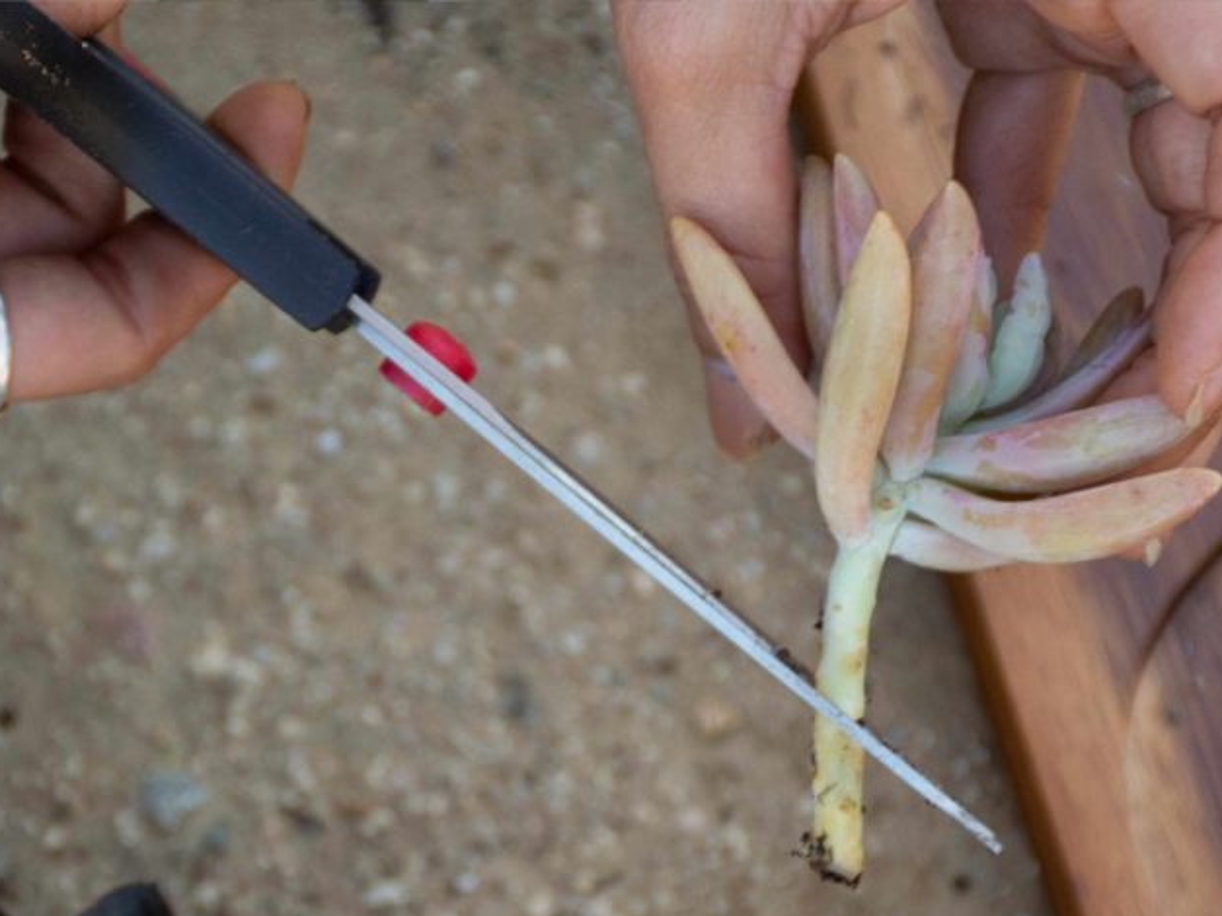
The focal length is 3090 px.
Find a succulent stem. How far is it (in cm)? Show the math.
Pixel: (848, 688)
Opposite edges: (829, 877), (881, 486)
Span in the image = √((881 − 829)² + (877 − 486)²) = 394 px
Real span ≈ 5.6 cm
Depth = focal length × real span / span in the image = 3090 × 5.6 / 394 = 43.9 cm
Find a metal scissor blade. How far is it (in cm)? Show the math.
Pixel: (640, 548)
Opposite edges: (353, 308), (998, 852)
Span in the image = √((998 − 353)² + (852 − 308)²) = 844 px
Real span ≈ 11.7 cm
Depth = focal length × real span / span in the image = 3090 × 11.7 / 844 = 42.8 cm
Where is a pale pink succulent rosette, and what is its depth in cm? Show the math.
Pixel: (942, 427)
Opposite edges: (852, 164), (858, 877)
Span in the image = √((858 − 852)² + (877 − 164)²) = 713 px
Real span ≈ 9.5 cm
Depth = focal length × real span / span in the image = 3090 × 9.5 / 713 = 41.2 cm
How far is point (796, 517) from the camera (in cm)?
54.4
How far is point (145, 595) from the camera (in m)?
0.533
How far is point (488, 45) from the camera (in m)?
0.581
